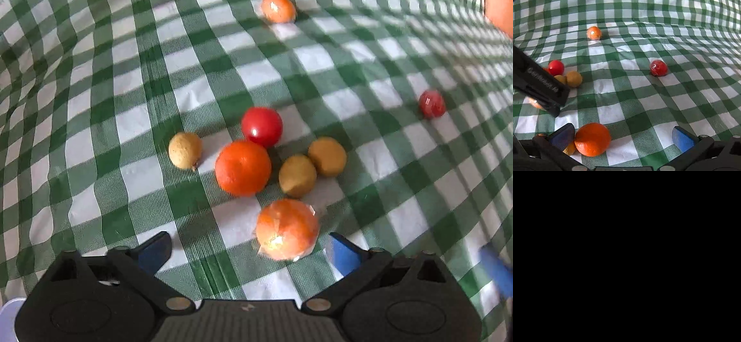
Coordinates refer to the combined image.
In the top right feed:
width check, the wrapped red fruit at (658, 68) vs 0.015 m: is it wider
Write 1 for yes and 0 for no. 1
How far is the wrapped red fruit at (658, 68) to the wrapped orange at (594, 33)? roughly 20 cm
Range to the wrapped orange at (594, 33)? Its depth is about 36 cm.
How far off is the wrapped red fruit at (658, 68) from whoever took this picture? The camera is 26 cm from the wrapped red fruit at (658, 68).
